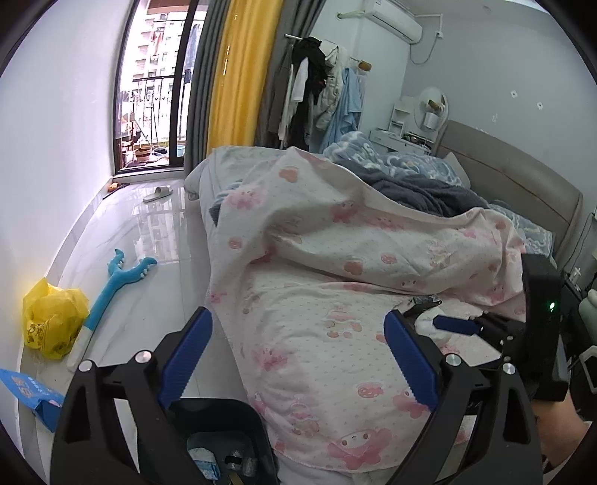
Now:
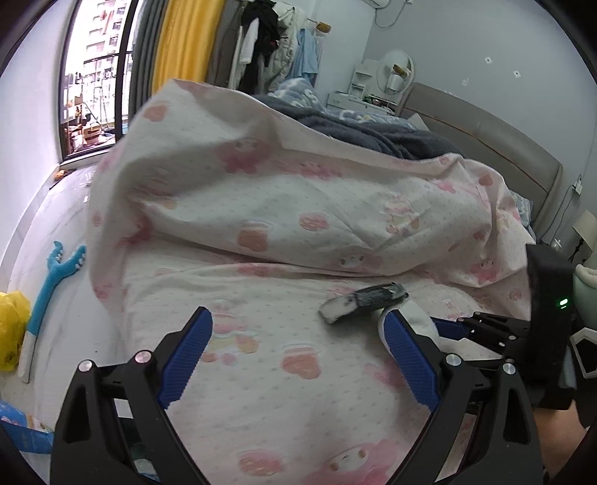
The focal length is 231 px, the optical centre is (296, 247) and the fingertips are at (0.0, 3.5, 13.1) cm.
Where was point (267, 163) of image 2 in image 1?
[356, 216]
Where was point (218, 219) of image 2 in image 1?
[334, 254]
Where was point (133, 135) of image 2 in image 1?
[274, 189]
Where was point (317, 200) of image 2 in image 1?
[390, 244]
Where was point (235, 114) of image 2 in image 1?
[340, 183]
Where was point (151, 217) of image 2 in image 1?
[281, 247]
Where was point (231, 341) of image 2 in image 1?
[347, 325]
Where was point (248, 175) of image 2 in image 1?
[345, 224]
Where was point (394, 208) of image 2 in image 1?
[435, 250]
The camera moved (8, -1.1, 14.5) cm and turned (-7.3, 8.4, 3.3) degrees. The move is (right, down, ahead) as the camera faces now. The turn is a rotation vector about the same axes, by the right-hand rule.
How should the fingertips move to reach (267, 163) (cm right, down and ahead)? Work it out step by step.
Match in image 1: (356, 216)
Lens distortion: too large to triangulate
Depth by eye ~ 26.2 cm
Right of the camera ~ -3.5 cm
Down from the camera ~ -10.0 cm
Offset = (right, down, depth) - fingertips = (-3.5, -10.0, 26.2) - (0.0, 3.5, 13.1) = (-3.5, -13.5, 13.1) cm
Between the fingers? no
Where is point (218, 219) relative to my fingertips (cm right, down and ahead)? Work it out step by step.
Match in image 1: (334, 254)
Lens distortion: small
Corrected for the turn = (334, 254) rotated by (7.3, -8.4, -3.3) degrees = (299, 223)
Shift in x = 299 - 218 = 81 px
Pixels from centre = 299 - 296 = 3 px
Depth = (focal length * move right - pixels from centre * move ahead) / shift = (231 * 8 - 3 * 14.5) / 81 = (1848 - 43.5) / 81 = 1804.5 / 81 = 22.3 cm
Right of the camera ~ -7.9 cm
Down from the camera ~ -2.8 cm
Offset = (right, down, depth) - fingertips = (-7.9, -2.8, 22.3) - (0.0, 3.5, 13.1) = (-7.9, -6.3, 9.2) cm
Between the fingers? no
